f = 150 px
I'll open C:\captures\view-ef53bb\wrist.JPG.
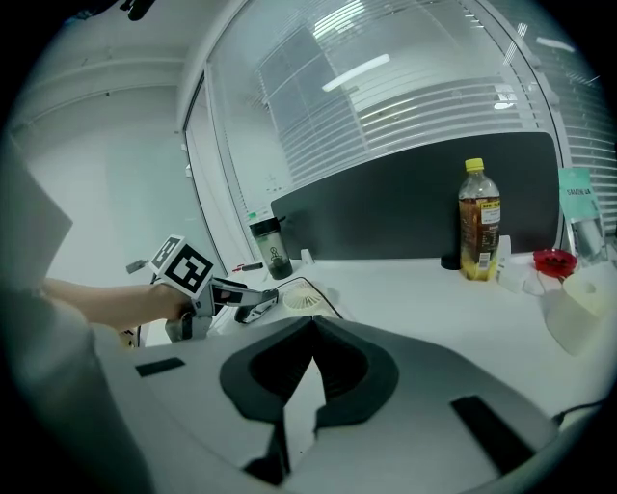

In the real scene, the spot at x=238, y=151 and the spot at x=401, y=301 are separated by 91 centimeters, point to point.
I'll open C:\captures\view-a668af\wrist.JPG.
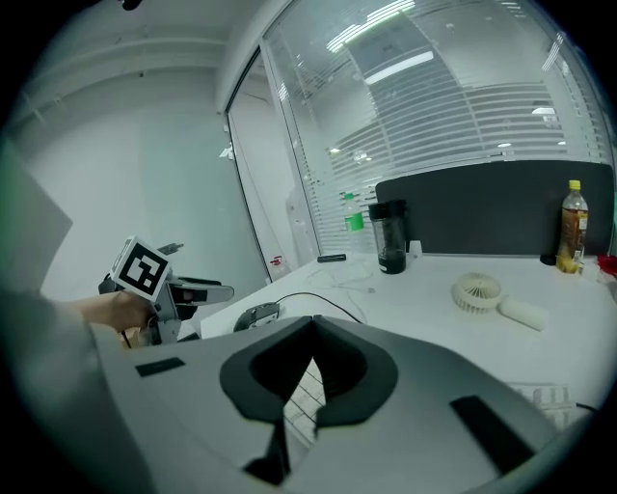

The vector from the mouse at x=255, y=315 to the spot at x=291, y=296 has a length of 13 centimeters.
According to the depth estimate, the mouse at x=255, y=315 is 29 centimeters from the camera.
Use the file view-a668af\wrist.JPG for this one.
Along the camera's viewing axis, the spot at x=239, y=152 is 151 centimeters out.
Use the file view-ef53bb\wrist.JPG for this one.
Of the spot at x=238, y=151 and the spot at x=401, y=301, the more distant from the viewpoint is the spot at x=238, y=151.
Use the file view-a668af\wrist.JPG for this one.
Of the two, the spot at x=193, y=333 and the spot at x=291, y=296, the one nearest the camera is the spot at x=291, y=296.
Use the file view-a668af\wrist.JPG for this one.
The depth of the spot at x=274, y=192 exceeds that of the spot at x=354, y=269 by 144 centimeters.
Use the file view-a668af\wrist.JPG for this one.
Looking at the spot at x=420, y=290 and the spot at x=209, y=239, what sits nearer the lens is the spot at x=420, y=290.
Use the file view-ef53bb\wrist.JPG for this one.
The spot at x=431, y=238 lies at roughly 26 centimeters from the camera.
